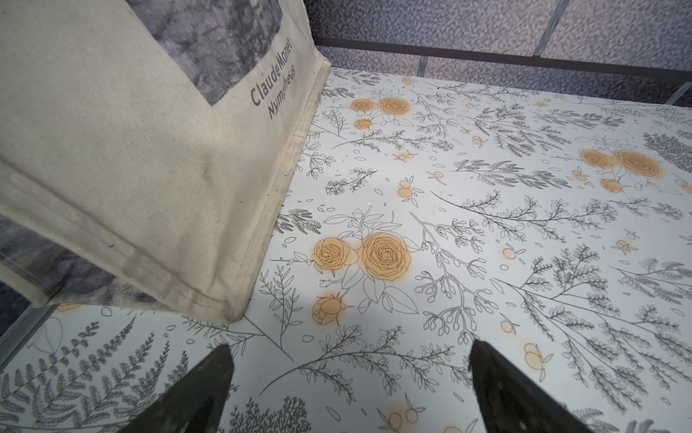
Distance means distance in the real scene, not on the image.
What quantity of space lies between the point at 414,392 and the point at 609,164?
29.6cm

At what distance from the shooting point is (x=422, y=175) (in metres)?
0.24

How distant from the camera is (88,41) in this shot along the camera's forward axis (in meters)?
0.10

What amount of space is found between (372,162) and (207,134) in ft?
0.48

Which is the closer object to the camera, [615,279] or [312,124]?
[615,279]

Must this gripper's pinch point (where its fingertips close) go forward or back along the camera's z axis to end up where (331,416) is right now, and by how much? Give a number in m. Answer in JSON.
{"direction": "forward", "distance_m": 0.034}

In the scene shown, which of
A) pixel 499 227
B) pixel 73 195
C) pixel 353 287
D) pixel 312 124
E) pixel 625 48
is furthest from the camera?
pixel 625 48

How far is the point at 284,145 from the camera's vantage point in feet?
0.74

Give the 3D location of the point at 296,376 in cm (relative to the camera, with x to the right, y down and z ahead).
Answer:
(-3.0, 8.7, 14.0)

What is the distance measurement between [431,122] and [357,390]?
0.871 ft

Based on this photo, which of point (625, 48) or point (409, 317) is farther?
point (625, 48)

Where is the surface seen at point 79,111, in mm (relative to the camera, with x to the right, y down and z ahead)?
(-113, -40, 102)

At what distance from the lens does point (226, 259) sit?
0.543 ft

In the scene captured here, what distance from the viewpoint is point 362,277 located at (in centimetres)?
17.5

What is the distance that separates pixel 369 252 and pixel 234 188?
0.351 ft

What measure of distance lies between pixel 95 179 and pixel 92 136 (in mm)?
17

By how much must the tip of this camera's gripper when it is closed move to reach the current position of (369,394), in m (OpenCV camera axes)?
(0.011, 0.043, 0.040)

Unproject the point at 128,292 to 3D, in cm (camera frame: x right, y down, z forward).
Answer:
(-14.4, 4.7, 15.9)

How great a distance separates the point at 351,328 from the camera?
0.509 ft

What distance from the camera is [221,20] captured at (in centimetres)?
15.8

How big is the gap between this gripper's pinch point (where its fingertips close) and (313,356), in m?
0.06

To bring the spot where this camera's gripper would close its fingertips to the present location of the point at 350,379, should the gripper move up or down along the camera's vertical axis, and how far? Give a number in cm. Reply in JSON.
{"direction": "down", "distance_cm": 3.8}

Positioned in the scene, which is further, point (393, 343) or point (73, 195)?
point (393, 343)

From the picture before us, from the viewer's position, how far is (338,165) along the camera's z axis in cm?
24.3

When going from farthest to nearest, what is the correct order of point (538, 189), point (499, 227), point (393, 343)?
point (538, 189), point (499, 227), point (393, 343)

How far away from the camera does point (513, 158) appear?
255mm
